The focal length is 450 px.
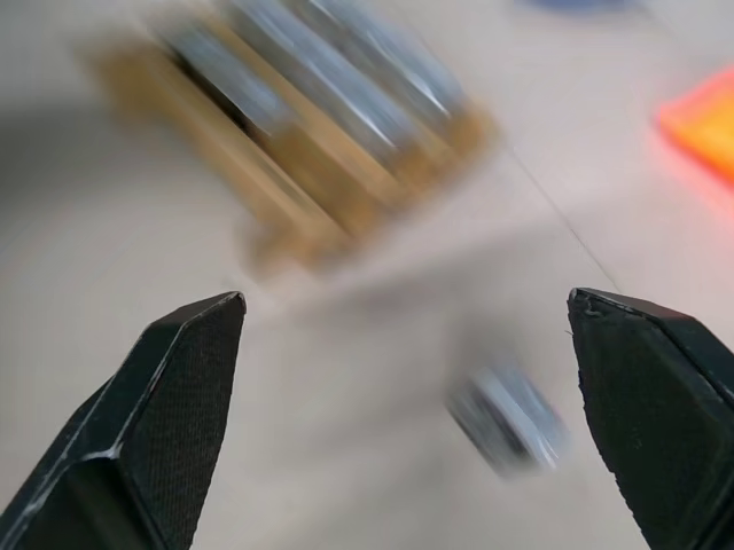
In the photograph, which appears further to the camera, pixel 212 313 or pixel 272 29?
pixel 272 29

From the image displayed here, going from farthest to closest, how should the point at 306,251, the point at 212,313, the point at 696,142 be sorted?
1. the point at 696,142
2. the point at 306,251
3. the point at 212,313

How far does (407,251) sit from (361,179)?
5.3 cm

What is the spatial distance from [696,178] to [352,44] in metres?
0.275

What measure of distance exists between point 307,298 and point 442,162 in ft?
0.351

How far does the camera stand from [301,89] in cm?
26.4

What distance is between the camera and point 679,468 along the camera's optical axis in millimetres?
63

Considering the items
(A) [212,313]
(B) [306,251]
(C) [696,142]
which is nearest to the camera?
(A) [212,313]

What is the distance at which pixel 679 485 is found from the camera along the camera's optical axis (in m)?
0.063

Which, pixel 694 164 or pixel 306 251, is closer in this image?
pixel 306 251

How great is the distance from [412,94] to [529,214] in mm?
109

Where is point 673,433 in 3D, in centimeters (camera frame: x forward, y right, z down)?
(6.5, 4.5, 2.3)

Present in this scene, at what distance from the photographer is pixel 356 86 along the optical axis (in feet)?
0.851

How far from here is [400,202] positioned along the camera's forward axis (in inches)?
9.51

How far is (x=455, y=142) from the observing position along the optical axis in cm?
26.6

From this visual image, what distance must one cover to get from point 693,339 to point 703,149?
0.340 meters

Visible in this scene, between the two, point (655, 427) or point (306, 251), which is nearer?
point (655, 427)

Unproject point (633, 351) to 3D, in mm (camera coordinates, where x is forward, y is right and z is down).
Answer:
(75, 45, 13)

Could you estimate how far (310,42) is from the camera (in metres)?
0.269

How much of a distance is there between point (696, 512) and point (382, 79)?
0.266 meters

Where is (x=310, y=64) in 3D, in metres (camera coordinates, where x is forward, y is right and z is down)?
(0.260, -0.030, -0.121)

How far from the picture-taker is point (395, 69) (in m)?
0.274

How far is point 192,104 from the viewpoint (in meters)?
0.251
